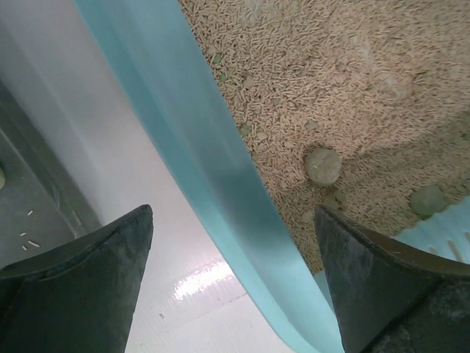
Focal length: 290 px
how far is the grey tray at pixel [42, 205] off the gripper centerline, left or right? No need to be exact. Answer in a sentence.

Lining my fingers up with the grey tray at pixel [42, 205] takes a sideways move of 168 millimetres to the left.

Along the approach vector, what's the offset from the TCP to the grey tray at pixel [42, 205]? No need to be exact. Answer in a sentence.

To be level with the grey tray at pixel [42, 205], the gripper must still advance 60 millimetres.

